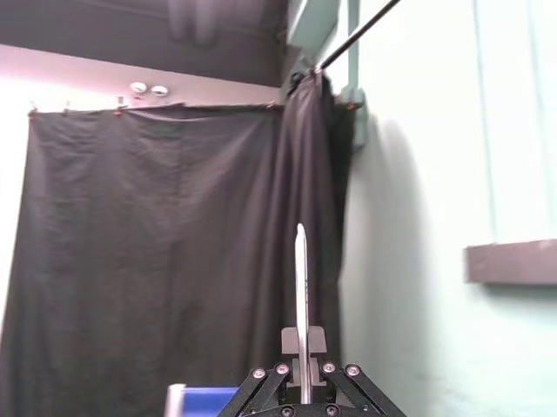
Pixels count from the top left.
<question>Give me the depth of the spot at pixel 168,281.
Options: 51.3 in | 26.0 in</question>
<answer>51.3 in</answer>
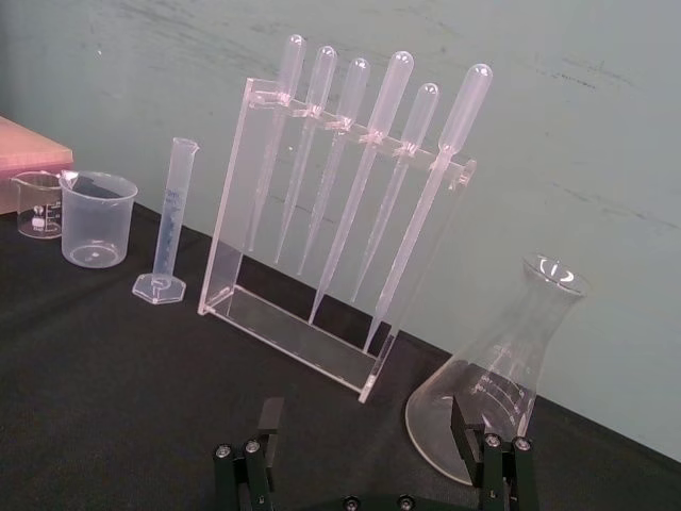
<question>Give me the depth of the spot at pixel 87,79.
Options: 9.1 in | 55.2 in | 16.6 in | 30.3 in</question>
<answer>30.3 in</answer>
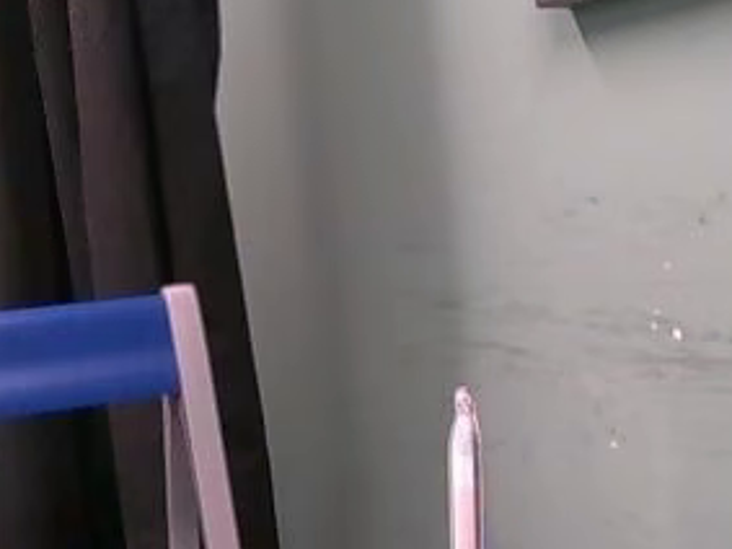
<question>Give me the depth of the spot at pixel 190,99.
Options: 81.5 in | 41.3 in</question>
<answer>41.3 in</answer>
